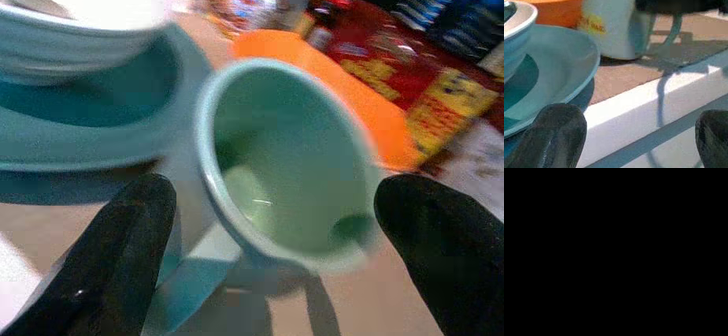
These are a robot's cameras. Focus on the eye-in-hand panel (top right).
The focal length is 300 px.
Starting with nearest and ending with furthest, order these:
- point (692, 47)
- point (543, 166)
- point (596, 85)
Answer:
point (543, 166), point (596, 85), point (692, 47)

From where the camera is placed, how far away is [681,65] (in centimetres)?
29.4

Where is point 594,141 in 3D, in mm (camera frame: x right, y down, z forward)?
(-16, 43, 219)

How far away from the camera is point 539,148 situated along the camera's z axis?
0.230 feet

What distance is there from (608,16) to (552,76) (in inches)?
2.93

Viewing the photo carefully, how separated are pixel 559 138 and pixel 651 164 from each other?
0.777ft

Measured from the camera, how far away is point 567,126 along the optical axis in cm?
8.4

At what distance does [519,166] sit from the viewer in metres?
0.065

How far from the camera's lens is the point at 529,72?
0.276 meters

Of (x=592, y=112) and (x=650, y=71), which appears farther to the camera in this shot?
(x=650, y=71)

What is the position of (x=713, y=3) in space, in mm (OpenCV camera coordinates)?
(79, -64, 239)

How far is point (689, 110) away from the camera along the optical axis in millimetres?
279

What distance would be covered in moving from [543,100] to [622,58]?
92 mm

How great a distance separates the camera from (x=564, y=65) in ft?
0.896

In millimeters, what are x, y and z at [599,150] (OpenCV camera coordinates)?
(-13, 51, 225)

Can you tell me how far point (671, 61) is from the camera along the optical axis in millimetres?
302

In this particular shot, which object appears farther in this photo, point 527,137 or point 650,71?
point 650,71

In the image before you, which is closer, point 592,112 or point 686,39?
point 592,112

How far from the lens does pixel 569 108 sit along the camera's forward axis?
94 millimetres

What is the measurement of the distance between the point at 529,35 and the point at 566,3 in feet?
0.500

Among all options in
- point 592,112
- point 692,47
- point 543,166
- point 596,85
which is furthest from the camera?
point 692,47

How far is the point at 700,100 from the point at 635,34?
8.8 cm

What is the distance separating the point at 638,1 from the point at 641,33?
0.110 ft
